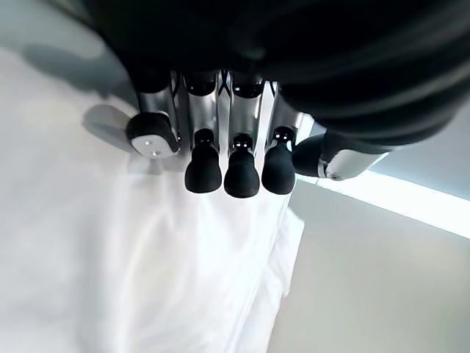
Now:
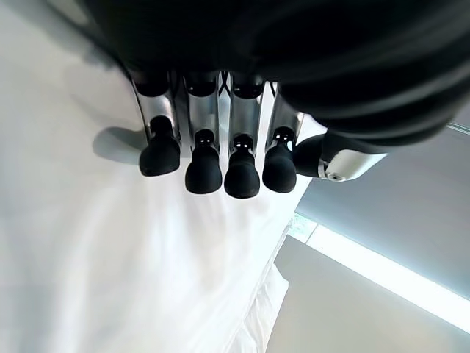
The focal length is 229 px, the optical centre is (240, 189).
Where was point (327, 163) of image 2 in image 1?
on the gripper
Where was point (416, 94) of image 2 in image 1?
on the gripper
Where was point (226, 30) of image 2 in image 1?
on the gripper
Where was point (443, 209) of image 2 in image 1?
out of view
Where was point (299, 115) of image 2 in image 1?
on the gripper
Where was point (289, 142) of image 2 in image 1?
on the gripper
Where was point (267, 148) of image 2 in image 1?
on the gripper
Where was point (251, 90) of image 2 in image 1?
on the gripper
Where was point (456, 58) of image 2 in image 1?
on the gripper
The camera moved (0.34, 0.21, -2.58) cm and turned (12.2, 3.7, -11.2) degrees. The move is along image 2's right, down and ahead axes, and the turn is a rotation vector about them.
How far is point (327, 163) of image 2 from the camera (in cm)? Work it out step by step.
In image 1: it moves with the camera, so can't triangulate
Depth: about 10.7 cm
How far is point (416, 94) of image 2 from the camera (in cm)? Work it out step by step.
In image 1: it moves with the camera, so can't triangulate
Depth: about 5.5 cm
